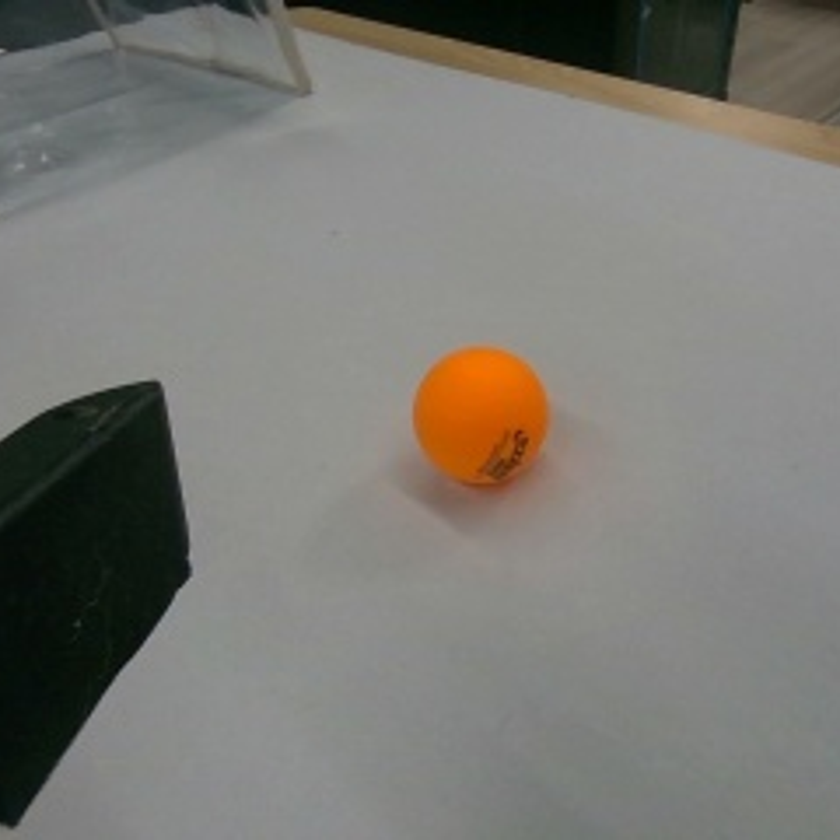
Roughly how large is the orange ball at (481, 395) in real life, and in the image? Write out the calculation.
True size: about 3.9 cm
Opposite edges: (481, 348), (481, 481)
Size in pixels = 481 - 348 = 133 px
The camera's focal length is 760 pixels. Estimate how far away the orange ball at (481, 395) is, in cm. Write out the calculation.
Distance from the camera = focal length * true size / size in pixels = 760 * 3.9 / 133 = 22.3 cm
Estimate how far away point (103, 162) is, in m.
0.42
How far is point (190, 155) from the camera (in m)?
0.42
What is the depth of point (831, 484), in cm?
22.9
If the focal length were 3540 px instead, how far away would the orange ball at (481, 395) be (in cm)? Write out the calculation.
Distance from the camera = focal length * true size / size in pixels = 3540 * 3.9 / 133 = 103.8 cm
